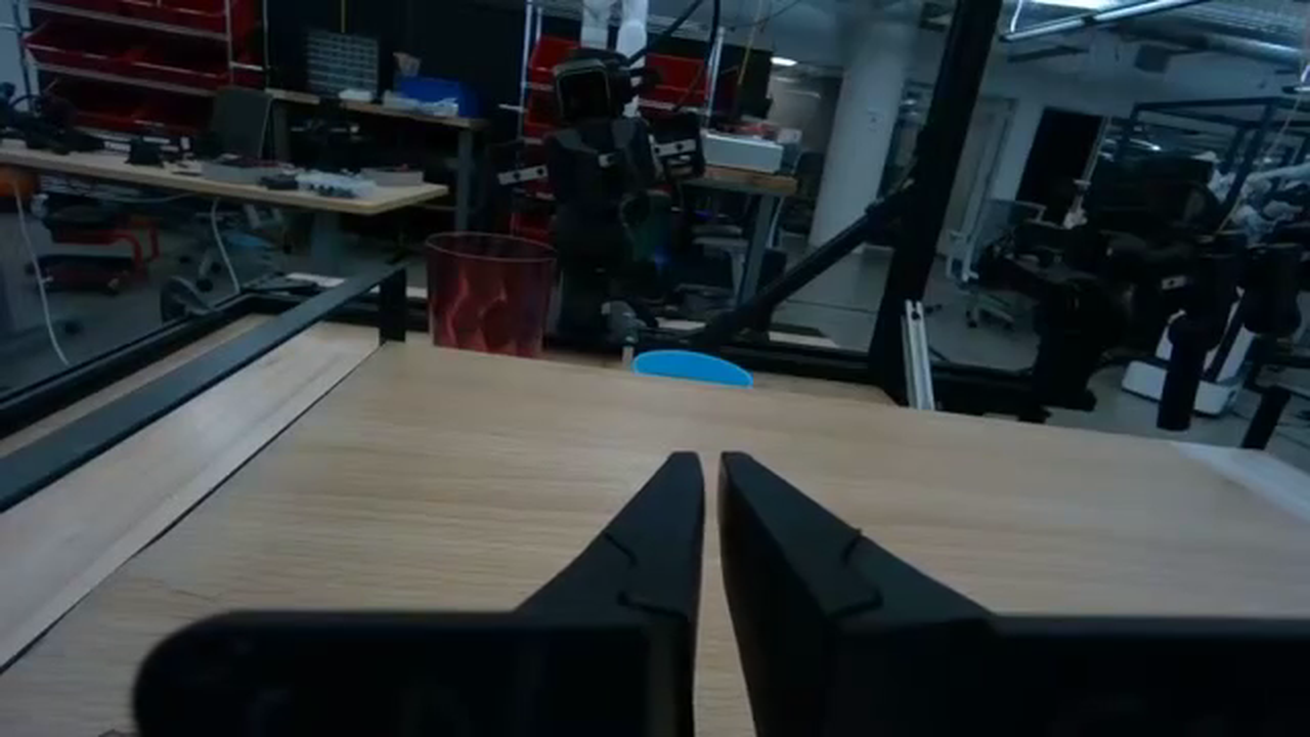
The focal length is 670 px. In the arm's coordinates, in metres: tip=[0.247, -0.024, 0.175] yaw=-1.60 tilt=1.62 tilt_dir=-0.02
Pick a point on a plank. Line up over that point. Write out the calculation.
Plank: at (78, 529)
Spot straight below the gripper: (671, 731)
Error right in the picture ≈ -0.311 m
Error up in the picture ≈ 0.223 m
Picture right, in the arm's axes = (cos(yaw), sin(yaw)) = (cos(-1.60), sin(-1.60)) = (-0.029, -1.000)
Picture up, in the arm's axes = (-sin(yaw), cos(yaw)) = (1.000, -0.029)
Move = error right × picture right + error up × picture up = -0.311 × (-0.029, -1.000) + 0.223 × (1.000, -0.029) = (0.232, 0.305) m
New position = tip + move = (0.247, -0.024) + (0.232, 0.305) = (0.479, 0.281) m
Length of the move = √(0.232² + 0.305²) = 0.383 m
Already lined up (within 0.02 m)? 0.383 ≥ 0.02, so no
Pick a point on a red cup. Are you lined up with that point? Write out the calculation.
Red cup: at (488, 269)
Spot straight below the gripper: (671, 731)
Error right in the picture ≈ -0.121 m
Error up in the picture ≈ 0.332 m
Picture right, in the arm's axes = (cos(yaw), sin(yaw)) = (cos(-1.60), sin(-1.60)) = (-0.029, -1.000)
Picture up, in the arm's axes = (-sin(yaw), cos(yaw)) = (1.000, -0.029)
Move = error right × picture right + error up × picture up = -0.121 × (-0.029, -1.000) + 0.332 × (1.000, -0.029) = (0.336, 0.111) m
New position = tip + move = (0.247, -0.024) + (0.336, 0.111) = (0.583, 0.087) m
Length of the move = √(0.336² + 0.111²) = 0.354 m
Lined up (within 0.02 m)? 0.354 ≥ 0.02, so no
